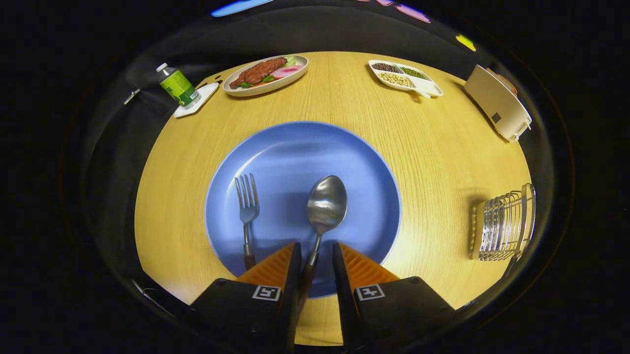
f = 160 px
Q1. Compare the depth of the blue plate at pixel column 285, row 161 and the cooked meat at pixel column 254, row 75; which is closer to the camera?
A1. the blue plate

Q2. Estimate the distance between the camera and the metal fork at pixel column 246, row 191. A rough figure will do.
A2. 176 mm

